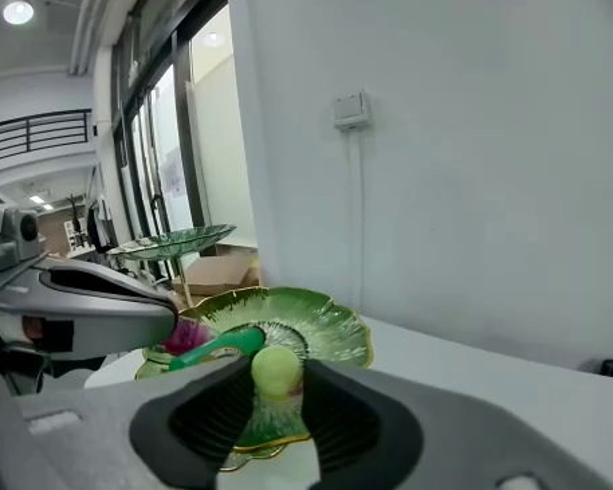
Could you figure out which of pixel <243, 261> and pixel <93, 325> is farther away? I'd go with pixel <243, 261>.
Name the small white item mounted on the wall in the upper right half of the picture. A wall switch box
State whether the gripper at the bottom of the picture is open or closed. The gripper is partly open, with its fingers apart around an object.
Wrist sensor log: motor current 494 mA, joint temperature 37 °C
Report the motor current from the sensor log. 494 mA
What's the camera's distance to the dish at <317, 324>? 20.4 cm from the camera.
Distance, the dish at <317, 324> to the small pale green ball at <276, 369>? That's roughly 10.9 cm.
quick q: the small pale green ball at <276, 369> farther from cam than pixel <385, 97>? No.
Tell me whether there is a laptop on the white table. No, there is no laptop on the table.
